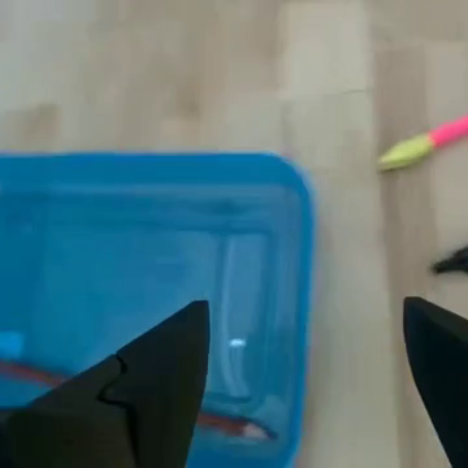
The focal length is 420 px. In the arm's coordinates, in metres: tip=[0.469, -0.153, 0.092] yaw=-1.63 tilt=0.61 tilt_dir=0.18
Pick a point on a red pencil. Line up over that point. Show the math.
Red pencil: pixel (25, 372)
Spot straight below the gripper: (317, 324)
Gap right in the picture ~ -0.156 m
Gap up in the picture ~ -0.024 m
Picture right, in the arm's axes = (cos(yaw), sin(yaw)) = (cos(-1.63), sin(-1.63)) = (-0.059, -0.998)
Picture up, in the arm's axes = (-sin(yaw), cos(yaw)) = (0.998, -0.059)
Move = gap right * picture right + gap up * picture up = -0.156 * (-0.059, -0.998) + (-0.024) * (0.998, -0.059) = (-0.015, 0.157) m
New position = tip + move = (0.469, -0.153) + (-0.015, 0.157) = (0.454, 0.004) m
Length of the move = sqrt((-0.015)**2 + 0.157**2) = 0.158 m
Already lined up (within 0.02 m)? 0.158 >= 0.02, so no
